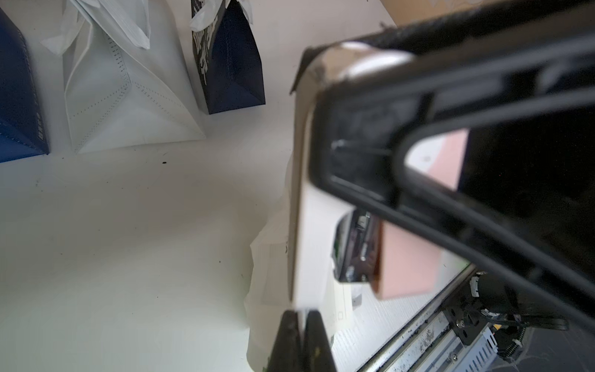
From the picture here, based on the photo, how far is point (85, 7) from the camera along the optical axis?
7.70 inches

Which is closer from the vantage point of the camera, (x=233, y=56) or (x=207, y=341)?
(x=207, y=341)

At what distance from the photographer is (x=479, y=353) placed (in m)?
0.412

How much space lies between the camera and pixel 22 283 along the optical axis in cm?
27.3

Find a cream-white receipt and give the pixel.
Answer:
(267, 288)

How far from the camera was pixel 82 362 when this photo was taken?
0.267m

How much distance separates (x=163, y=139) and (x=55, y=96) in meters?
0.147

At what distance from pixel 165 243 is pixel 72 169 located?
146mm

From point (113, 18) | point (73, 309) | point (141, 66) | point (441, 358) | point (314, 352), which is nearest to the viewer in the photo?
point (314, 352)

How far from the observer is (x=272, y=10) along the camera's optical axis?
1.779 ft

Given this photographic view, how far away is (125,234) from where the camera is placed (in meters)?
0.317

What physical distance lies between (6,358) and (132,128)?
25.1cm

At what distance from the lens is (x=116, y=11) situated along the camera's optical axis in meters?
0.222

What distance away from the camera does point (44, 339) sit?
0.866ft

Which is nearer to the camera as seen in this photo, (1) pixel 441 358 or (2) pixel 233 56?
(2) pixel 233 56

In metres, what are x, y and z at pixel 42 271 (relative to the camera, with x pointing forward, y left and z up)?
(0.281, 0.282, -0.088)

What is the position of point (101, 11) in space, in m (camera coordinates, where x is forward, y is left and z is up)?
(0.207, 0.162, 0.135)

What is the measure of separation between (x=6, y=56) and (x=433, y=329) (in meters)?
0.678
